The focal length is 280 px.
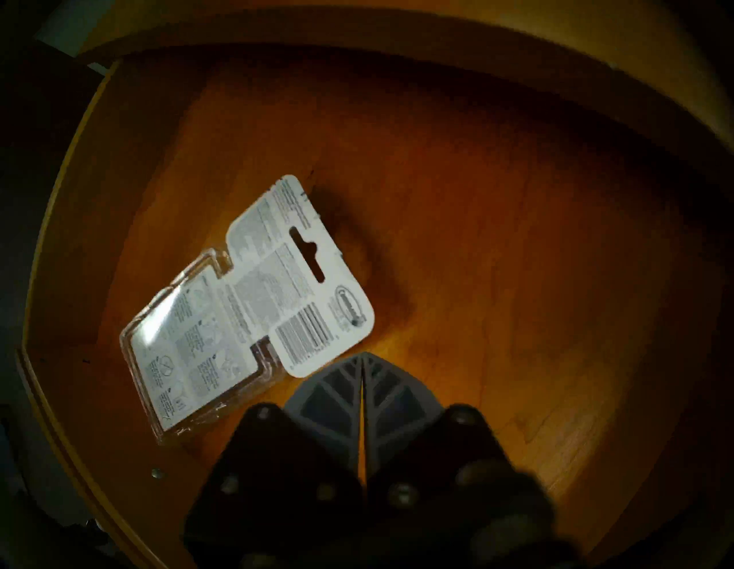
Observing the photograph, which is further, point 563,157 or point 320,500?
point 563,157

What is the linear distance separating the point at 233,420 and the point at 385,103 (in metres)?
0.230

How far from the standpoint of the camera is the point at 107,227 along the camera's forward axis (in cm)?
20.7

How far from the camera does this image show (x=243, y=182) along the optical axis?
0.193 metres

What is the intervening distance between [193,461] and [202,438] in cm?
2.1

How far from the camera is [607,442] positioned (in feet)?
0.376

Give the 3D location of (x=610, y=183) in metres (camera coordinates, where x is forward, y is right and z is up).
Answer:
(0.126, 0.132, 0.053)

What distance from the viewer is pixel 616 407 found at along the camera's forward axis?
116mm

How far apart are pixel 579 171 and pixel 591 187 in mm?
11

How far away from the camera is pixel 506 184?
143 mm

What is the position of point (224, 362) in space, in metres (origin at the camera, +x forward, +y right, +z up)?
(0.149, -0.077, -0.045)

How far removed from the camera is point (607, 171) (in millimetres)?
127

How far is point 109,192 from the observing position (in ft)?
0.639

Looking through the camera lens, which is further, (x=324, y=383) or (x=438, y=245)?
(x=438, y=245)

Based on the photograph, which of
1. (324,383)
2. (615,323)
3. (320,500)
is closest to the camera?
(320,500)

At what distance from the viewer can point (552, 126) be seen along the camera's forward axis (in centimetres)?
13.7

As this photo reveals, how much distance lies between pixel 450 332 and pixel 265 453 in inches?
4.24
